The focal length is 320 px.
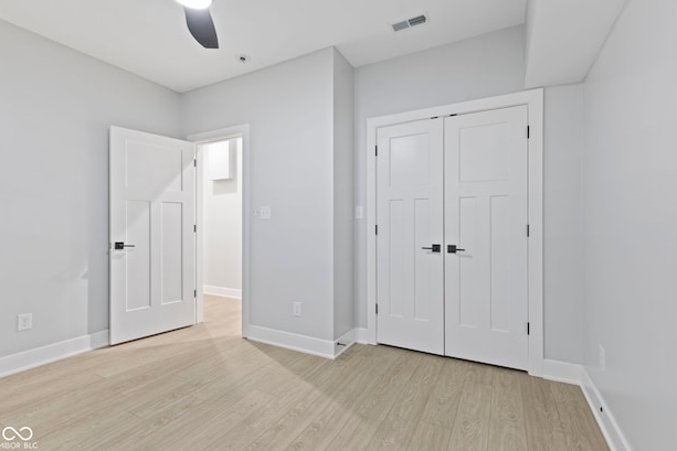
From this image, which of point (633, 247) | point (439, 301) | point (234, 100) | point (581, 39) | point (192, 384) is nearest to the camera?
point (633, 247)

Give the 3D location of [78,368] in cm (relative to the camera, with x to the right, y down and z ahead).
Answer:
(-204, 113, 252)

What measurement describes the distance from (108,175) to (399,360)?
3175mm

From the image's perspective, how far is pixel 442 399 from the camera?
6.72ft

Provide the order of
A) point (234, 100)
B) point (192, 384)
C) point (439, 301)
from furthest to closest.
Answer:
point (234, 100)
point (439, 301)
point (192, 384)

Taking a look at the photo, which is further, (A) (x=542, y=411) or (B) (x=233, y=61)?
(B) (x=233, y=61)

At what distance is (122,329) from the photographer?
119 inches

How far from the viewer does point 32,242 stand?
2.57 metres

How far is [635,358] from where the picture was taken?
54.5 inches

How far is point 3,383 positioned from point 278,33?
130 inches

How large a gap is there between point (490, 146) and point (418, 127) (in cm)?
62

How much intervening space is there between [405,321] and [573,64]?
88.2 inches

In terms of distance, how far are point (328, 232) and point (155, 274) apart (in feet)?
6.34

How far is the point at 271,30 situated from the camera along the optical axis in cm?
250

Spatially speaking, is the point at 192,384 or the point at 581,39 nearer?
the point at 581,39

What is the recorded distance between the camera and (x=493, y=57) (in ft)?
8.18

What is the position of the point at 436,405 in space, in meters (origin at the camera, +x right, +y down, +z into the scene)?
(0.61, 1.12, 1.99)

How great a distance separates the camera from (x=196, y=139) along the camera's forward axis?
357cm

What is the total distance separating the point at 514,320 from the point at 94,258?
3.67 meters

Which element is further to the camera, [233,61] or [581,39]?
[233,61]

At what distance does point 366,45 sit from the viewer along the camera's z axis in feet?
8.90

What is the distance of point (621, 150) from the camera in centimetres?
156

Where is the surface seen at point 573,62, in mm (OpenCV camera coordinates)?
(1483, -1030, 1981)
